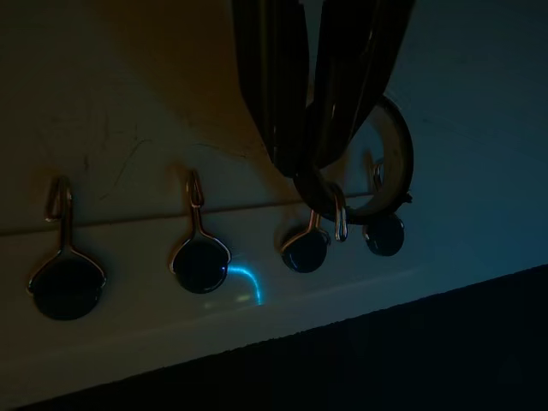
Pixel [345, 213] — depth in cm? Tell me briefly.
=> About 10.6cm.
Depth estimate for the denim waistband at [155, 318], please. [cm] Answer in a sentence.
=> The camera can't see the denim waistband from here.
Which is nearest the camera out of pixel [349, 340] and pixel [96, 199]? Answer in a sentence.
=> Pixel [96, 199] is in front.
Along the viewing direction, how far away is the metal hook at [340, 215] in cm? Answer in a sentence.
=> The depth is 10.6cm.
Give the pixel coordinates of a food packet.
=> I can't spot any food packet.
